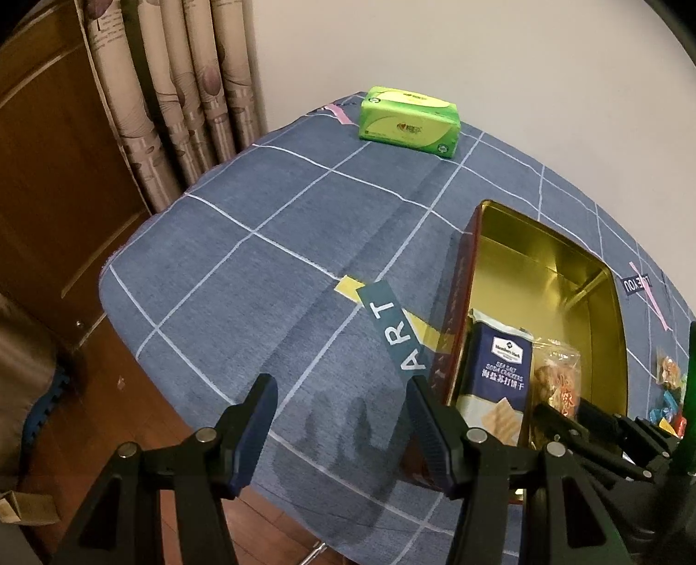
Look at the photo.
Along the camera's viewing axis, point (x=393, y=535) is 12.7 cm out.
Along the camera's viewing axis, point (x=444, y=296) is 22.9 cm out.
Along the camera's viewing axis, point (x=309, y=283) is 22.8 cm out.
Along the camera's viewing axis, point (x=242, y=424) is 7.6 cm out.
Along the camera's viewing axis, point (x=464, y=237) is 24.8 cm out.
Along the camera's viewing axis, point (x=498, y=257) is 25.7 cm out.
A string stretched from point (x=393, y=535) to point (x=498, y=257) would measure 25.9 cm.
